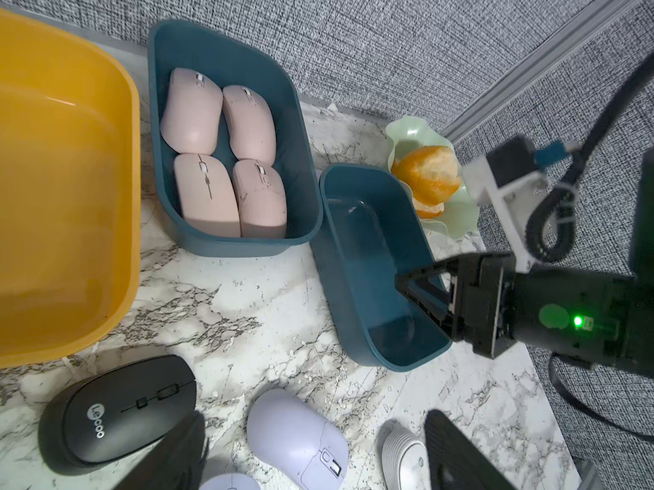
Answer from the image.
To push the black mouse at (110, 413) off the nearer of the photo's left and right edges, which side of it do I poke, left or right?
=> right
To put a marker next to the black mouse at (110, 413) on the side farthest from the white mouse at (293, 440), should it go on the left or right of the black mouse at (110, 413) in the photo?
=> left
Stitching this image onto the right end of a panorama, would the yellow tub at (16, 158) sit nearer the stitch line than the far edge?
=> yes
